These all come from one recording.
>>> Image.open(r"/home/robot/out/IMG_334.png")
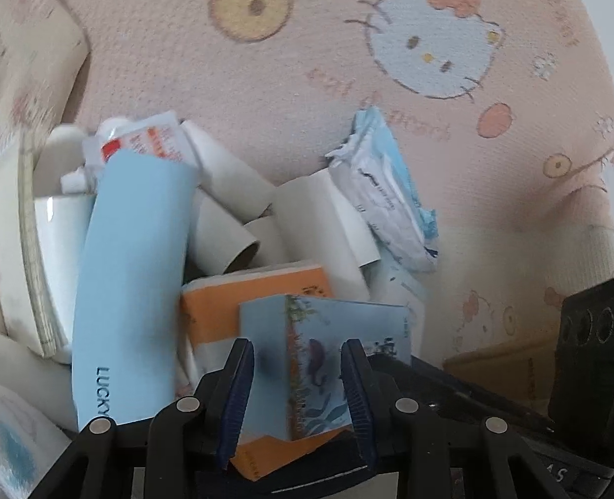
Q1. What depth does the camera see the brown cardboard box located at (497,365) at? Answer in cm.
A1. around 26.0 centimetres

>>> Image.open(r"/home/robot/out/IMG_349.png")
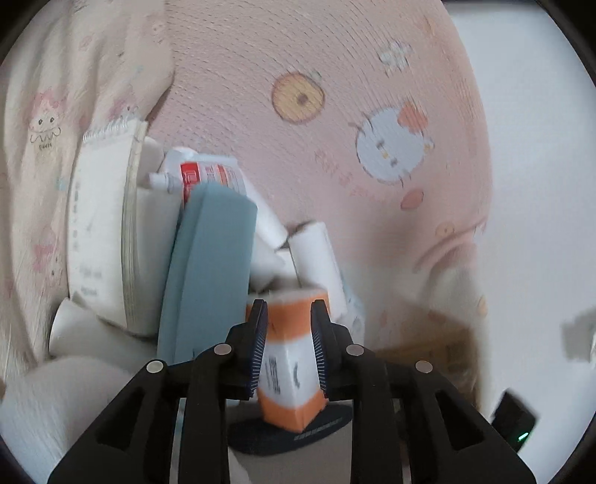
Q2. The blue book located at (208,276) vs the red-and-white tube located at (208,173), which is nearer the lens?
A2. the blue book

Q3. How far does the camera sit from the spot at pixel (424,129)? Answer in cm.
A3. around 29.8 centimetres

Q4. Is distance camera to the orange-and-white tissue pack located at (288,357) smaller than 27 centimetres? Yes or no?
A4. yes

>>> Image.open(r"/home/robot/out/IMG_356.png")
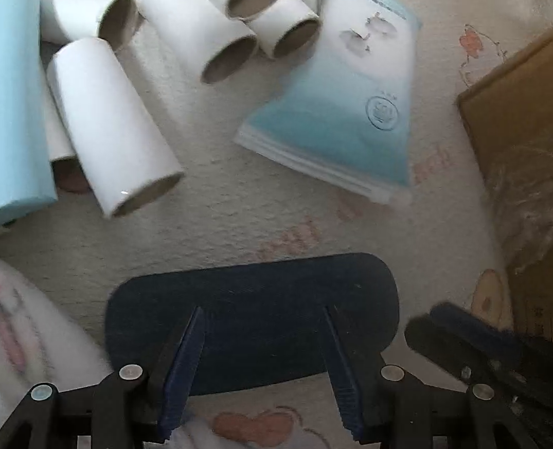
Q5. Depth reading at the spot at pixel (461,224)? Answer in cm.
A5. around 22.3 centimetres

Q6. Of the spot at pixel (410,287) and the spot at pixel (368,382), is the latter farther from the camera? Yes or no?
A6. no

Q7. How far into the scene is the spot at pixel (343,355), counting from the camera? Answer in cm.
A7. around 8.3 centimetres

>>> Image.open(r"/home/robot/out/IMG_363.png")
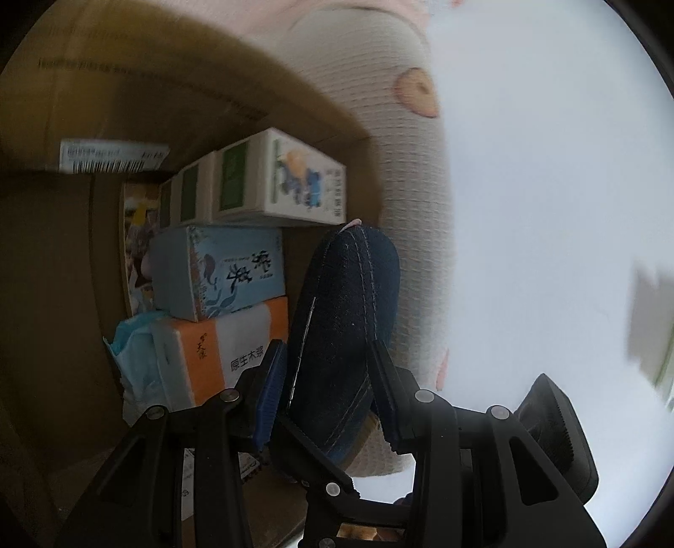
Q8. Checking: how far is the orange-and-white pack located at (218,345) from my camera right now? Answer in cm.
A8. around 17.1 centimetres

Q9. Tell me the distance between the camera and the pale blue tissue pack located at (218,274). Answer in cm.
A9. around 16.9 centimetres

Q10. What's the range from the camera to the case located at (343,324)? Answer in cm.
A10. around 12.7 centimetres

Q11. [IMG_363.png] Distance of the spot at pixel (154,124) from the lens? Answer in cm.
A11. around 10.0 centimetres

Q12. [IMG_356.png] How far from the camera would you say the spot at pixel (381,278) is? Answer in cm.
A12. around 18.0 centimetres

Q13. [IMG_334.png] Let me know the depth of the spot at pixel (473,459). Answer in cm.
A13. around 6.0 centimetres

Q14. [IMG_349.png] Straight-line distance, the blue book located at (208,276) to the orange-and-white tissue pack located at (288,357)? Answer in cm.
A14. around 7.7 centimetres

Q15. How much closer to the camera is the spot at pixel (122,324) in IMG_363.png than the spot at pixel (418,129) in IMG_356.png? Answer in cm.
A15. 7.9 centimetres

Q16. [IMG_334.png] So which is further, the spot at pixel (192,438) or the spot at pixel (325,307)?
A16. the spot at pixel (325,307)

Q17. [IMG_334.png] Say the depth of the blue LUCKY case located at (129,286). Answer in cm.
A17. around 13.0 centimetres

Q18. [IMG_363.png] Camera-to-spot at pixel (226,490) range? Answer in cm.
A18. around 4.2 centimetres

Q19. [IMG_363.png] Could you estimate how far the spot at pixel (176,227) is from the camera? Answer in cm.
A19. around 15.6 centimetres

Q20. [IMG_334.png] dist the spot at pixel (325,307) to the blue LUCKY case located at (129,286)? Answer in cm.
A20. around 9.5 centimetres

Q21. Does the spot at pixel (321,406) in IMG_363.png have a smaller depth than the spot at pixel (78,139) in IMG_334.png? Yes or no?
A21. yes

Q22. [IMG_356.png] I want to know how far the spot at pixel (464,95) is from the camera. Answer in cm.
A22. around 22.4 centimetres

